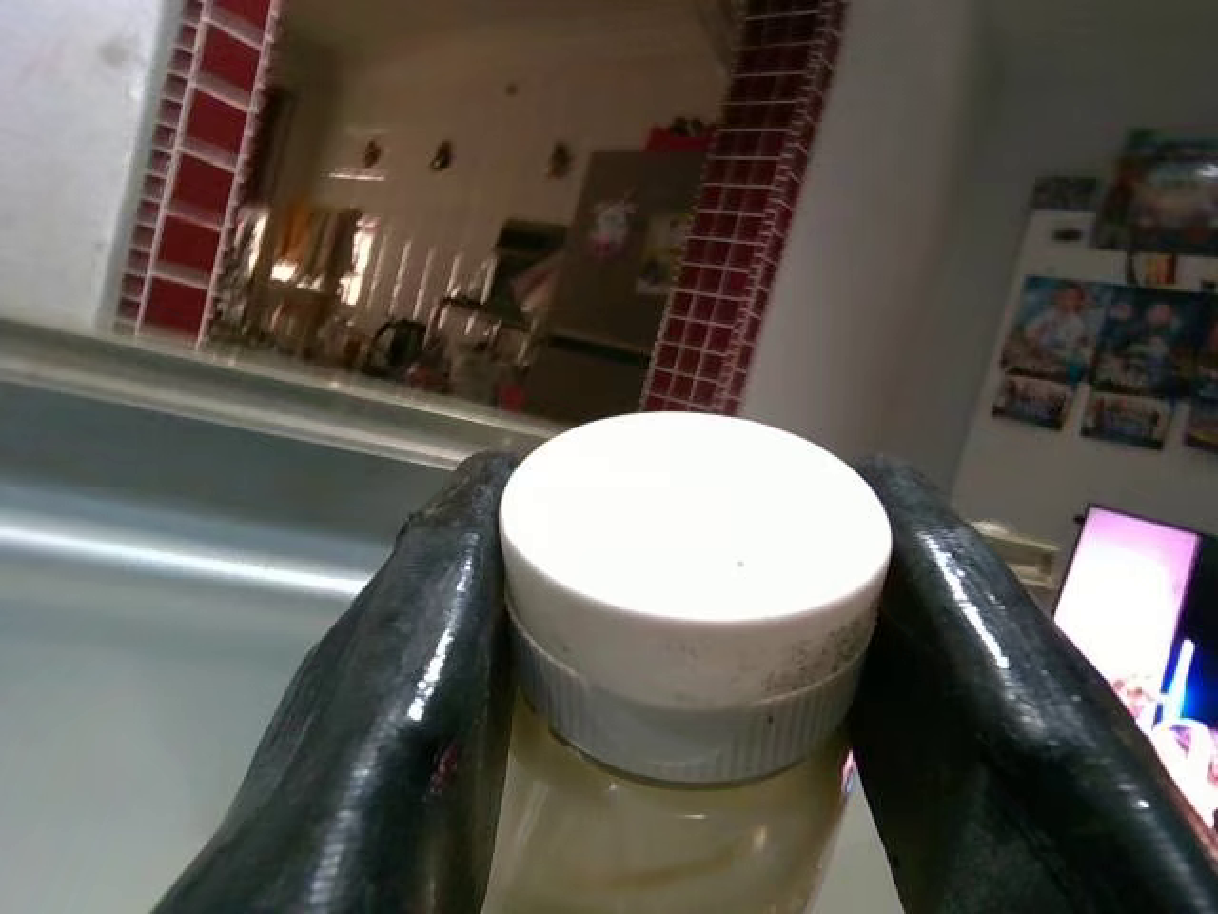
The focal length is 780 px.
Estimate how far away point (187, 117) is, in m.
0.66
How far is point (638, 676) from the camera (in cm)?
6.3
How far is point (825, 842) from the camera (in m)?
0.08
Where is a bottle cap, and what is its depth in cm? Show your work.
Position in the image: (695, 556)
Opposite edges: (509, 598), (876, 598)
Apparent span = 876 - 509 = 367 px
Actual span ≈ 3.2 cm
Depth = focal length * actual span / apparent span = 780 * 3.2 / 367 = 6.8 cm
